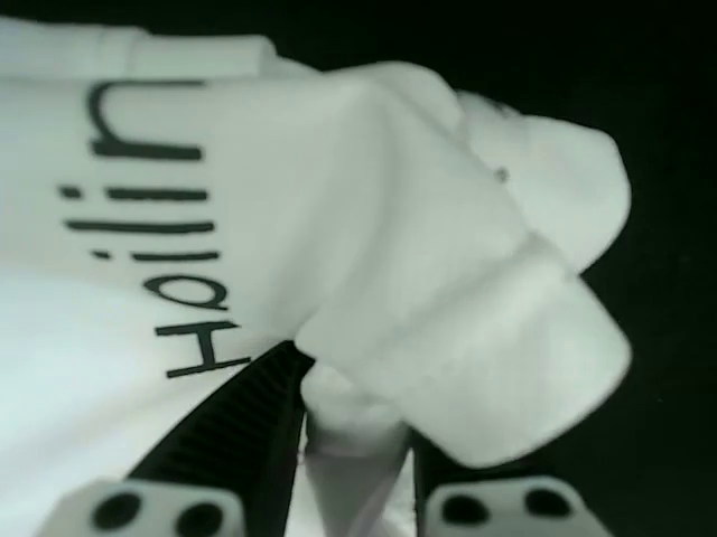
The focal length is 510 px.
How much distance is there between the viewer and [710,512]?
204 millimetres

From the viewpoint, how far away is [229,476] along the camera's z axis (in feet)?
0.366

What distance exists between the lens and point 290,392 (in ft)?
0.467

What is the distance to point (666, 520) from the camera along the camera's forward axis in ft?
0.678

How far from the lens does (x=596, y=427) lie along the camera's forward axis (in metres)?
0.165

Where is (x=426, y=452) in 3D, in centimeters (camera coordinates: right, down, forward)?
(1.7, 4.5, 11.9)

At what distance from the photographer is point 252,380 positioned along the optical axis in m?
0.144

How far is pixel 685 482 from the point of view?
7.39 inches

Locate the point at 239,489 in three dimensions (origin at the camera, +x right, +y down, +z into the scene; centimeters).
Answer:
(-2.4, 4.8, 10.8)

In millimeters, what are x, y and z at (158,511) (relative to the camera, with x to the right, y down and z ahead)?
(-36, 46, 93)

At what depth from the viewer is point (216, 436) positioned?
12.2 centimetres

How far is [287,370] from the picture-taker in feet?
0.496
